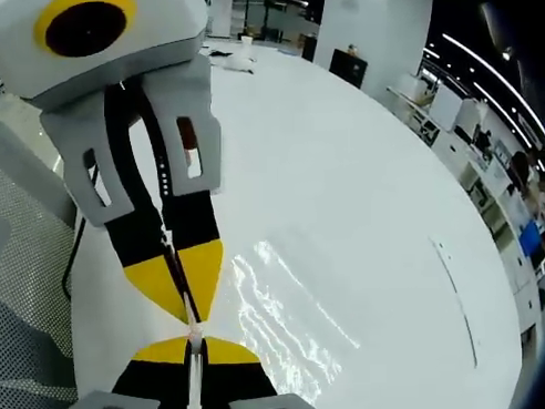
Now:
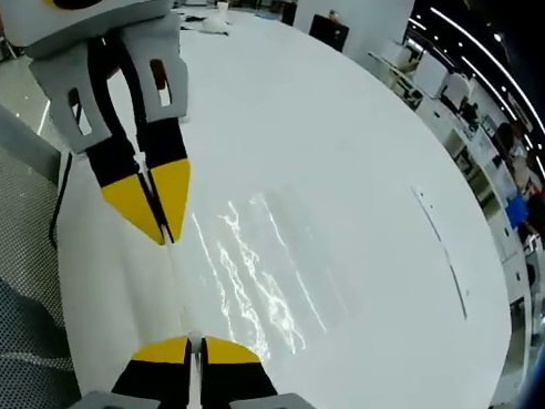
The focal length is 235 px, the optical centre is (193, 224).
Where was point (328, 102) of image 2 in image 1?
[351, 149]
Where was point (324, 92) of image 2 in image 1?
[347, 137]
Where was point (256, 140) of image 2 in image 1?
[281, 195]
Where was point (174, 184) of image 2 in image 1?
[202, 275]
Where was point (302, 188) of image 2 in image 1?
[326, 250]
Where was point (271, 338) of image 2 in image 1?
hidden
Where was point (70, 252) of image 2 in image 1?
[84, 305]
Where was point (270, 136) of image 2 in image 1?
[295, 191]
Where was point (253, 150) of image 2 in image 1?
[277, 206]
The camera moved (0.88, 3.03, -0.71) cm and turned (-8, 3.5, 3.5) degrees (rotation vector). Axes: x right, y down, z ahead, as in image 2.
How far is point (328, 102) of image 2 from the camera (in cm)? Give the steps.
Same point in image 1: (351, 149)
Lens distortion: too large to triangulate
Depth by eye ≈ 40.7 cm
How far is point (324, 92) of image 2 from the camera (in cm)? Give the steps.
Same point in image 1: (347, 137)
Lens distortion: too large to triangulate
Depth by eye ≈ 43.3 cm
